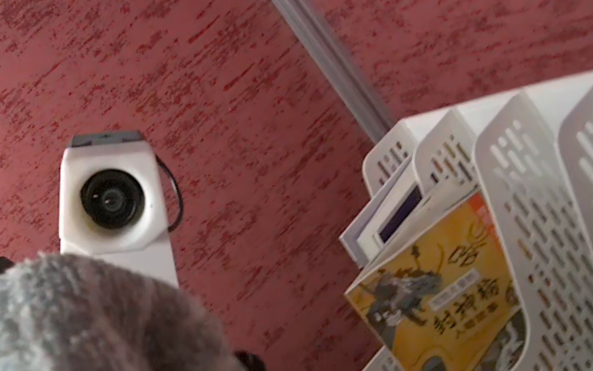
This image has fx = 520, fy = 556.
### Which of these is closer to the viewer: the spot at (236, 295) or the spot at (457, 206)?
the spot at (457, 206)

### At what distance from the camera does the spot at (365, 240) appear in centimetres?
about 62.2 cm

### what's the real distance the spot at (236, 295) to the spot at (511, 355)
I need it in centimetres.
about 36.5 cm

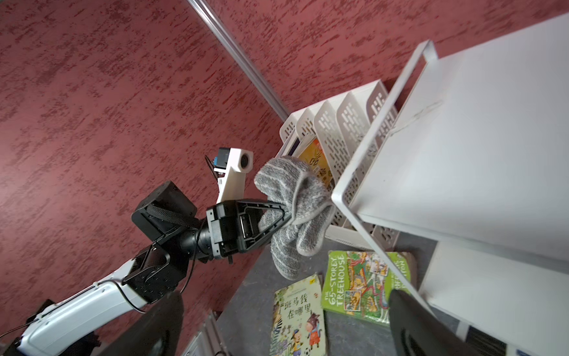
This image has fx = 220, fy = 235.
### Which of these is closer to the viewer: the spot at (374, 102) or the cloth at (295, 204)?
the cloth at (295, 204)

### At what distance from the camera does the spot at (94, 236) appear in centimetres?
about 62.1 cm

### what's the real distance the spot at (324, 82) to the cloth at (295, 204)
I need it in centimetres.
about 50.9 cm

